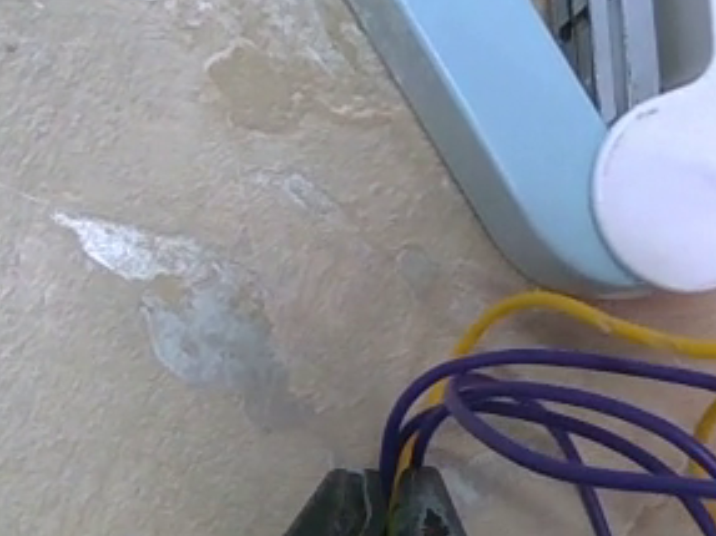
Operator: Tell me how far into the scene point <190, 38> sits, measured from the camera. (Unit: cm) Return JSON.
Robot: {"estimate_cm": 15.3}
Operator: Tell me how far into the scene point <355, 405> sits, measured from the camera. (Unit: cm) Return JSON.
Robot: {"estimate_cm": 15.4}
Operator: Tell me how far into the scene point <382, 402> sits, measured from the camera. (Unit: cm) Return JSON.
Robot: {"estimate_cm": 15.4}
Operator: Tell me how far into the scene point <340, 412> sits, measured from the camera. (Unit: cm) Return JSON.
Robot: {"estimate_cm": 15.3}
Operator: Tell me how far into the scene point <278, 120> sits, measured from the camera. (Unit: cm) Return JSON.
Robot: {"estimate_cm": 15.4}
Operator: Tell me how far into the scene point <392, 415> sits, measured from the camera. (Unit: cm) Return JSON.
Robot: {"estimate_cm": 15.2}
